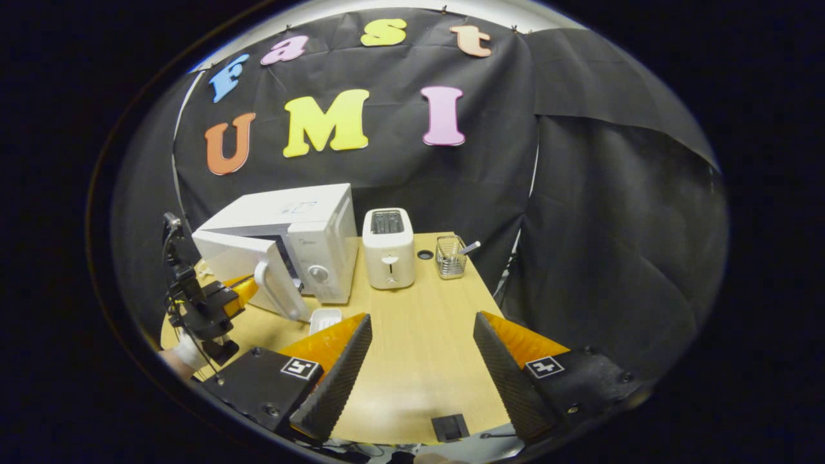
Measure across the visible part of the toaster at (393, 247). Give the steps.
True span ≈ 11.5 cm
Opposite edges: (364, 250), (413, 246)
Span in pixels = √((413 − 364)² + (250 − 246)²) = 49 px
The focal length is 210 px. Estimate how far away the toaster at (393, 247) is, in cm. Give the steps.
Depth = focal length × true span / span in pixels = 210 × 11.5 / 49 = 49.3 cm
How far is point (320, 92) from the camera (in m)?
0.577
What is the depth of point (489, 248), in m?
1.052
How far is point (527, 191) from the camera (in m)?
0.902
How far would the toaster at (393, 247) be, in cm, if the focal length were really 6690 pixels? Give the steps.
Depth = focal length × true span / span in pixels = 6690 × 11.5 / 49 = 1570.1 cm
